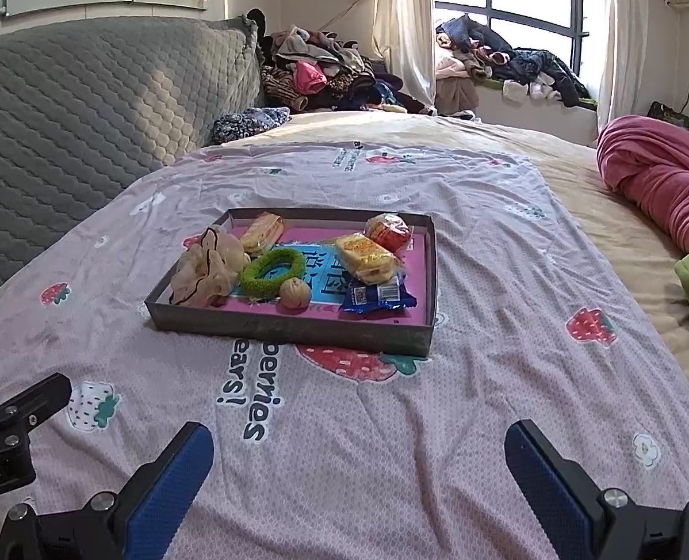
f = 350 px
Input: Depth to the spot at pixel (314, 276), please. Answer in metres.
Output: It's 0.412 metres away.
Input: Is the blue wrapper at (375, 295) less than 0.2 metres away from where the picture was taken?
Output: No.
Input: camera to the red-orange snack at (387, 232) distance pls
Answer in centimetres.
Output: Around 40.0 centimetres.
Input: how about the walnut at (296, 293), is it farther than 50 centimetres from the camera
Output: No.
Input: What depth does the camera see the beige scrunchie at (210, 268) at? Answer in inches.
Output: I'd say 14.1 inches.
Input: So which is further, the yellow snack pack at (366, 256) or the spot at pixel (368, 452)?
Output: The yellow snack pack at (366, 256) is the more distant one.
